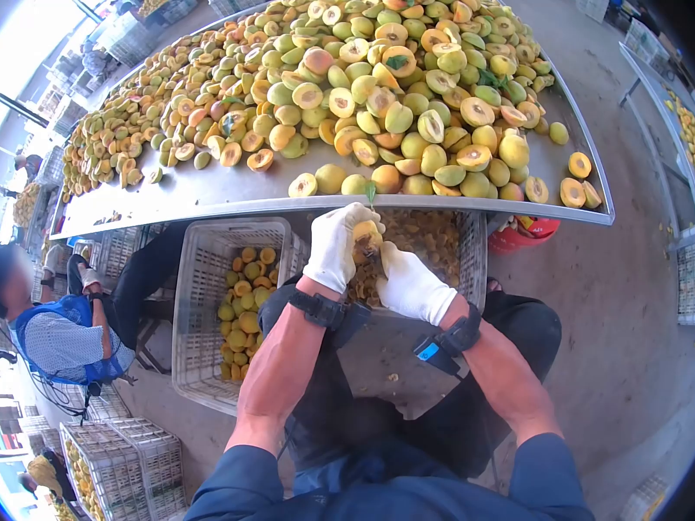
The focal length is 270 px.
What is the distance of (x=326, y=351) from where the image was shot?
1.236 feet

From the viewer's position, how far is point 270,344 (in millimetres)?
323

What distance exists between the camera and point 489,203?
39.4cm

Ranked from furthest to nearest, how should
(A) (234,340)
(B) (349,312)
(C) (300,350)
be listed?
1. (A) (234,340)
2. (B) (349,312)
3. (C) (300,350)

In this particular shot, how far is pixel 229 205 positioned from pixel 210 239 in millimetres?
336

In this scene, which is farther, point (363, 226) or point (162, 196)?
point (162, 196)

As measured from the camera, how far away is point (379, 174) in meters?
0.455

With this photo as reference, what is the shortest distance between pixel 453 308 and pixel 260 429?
10.93 inches

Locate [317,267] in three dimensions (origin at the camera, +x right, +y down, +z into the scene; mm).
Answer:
(-38, 9, 330)

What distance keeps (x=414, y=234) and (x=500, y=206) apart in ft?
1.227

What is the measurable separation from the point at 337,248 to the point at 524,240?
0.563 meters

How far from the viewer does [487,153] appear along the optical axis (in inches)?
15.09

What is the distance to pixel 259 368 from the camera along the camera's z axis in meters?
0.310

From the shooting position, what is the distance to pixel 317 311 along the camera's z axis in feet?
1.065

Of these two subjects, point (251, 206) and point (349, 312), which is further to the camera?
point (251, 206)

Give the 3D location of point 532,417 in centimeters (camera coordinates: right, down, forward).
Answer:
(23.6, 19.3, 23.0)

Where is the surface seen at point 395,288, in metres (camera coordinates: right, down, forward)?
(0.062, 0.036, 0.339)

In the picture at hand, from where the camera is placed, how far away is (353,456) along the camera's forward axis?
0.372 metres

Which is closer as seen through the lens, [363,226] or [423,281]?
[423,281]

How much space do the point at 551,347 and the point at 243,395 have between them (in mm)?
442

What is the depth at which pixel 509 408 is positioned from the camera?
0.261 m

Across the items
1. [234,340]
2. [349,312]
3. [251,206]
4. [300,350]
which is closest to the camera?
[300,350]

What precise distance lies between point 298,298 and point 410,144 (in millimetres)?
327
